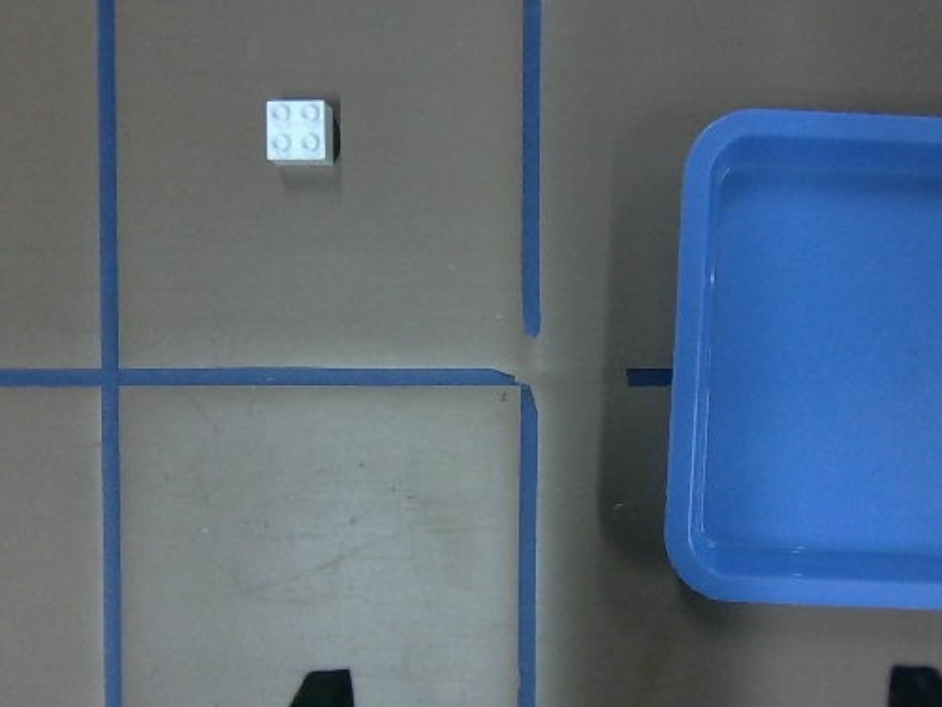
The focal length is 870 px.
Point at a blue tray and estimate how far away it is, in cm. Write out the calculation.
Pixel: (914, 427)
Edge pixels: (908, 605), (928, 119)
Size in pixels = sqrt((928 - 908)^2 + (605 - 119)^2) = 486 px
True size ≈ 26.4 cm
Depth = focal length * true size / size in pixels = 870 * 26.4 / 486 = 47.3 cm
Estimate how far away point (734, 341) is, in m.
0.500
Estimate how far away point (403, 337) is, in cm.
50.1
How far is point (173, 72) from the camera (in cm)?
49.4
